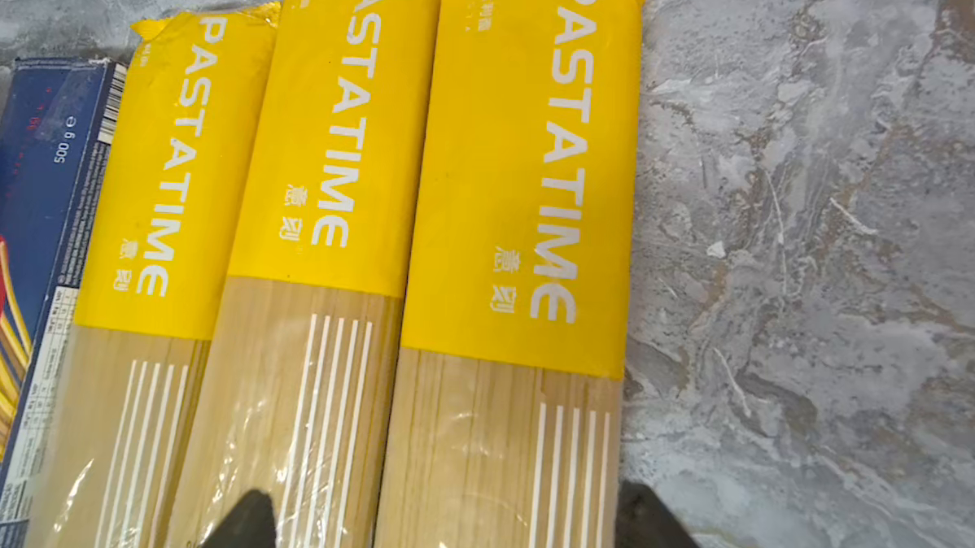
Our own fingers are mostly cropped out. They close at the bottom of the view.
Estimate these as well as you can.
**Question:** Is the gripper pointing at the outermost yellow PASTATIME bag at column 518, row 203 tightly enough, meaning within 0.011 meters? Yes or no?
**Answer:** No.

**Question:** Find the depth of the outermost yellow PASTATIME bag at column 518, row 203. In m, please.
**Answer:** 0.209 meters.

